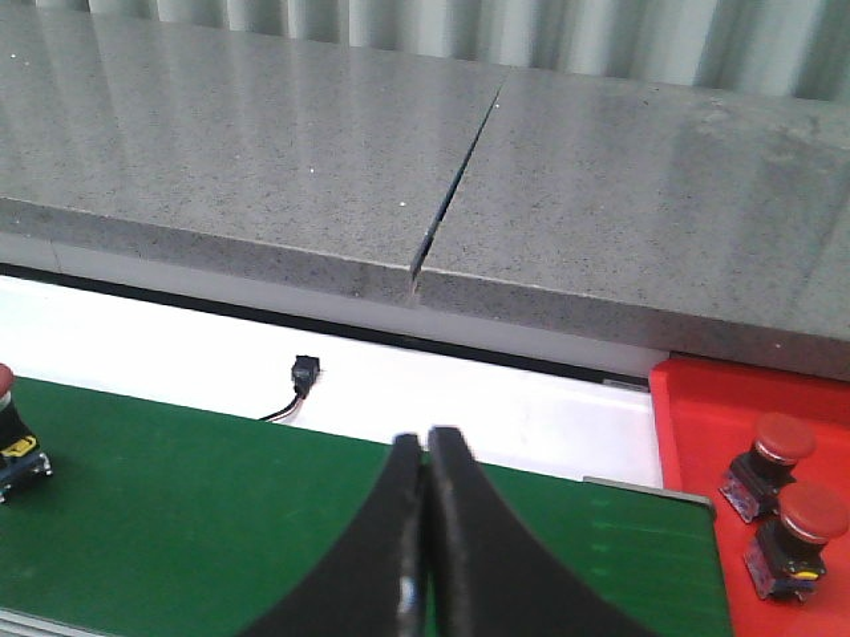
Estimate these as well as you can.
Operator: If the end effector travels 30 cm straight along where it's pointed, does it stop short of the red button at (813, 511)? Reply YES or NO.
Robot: NO
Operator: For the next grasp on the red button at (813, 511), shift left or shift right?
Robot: right
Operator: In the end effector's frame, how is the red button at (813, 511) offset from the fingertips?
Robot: right by 22.2 cm, down by 17.5 cm and forward by 21.8 cm
